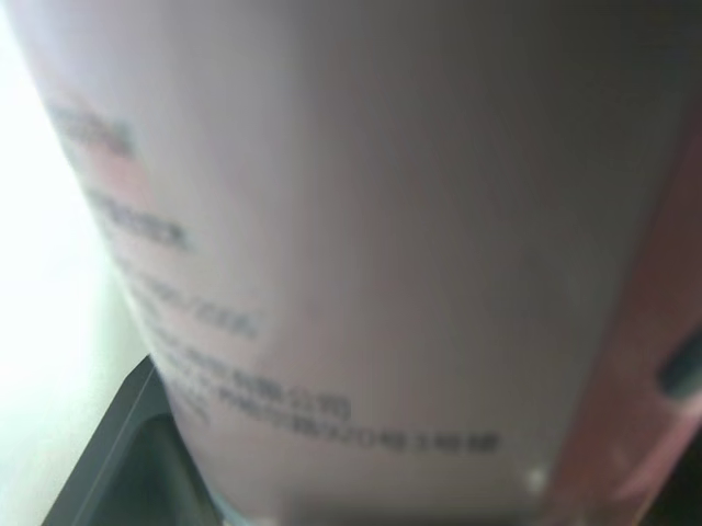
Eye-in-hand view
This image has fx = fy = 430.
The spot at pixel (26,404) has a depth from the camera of 11.5 cm.
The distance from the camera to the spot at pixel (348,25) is 4.5 cm.
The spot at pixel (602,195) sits 6.4 cm from the camera.
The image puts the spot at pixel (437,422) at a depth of 5.4 cm.
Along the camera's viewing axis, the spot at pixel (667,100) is 4.6 cm out.
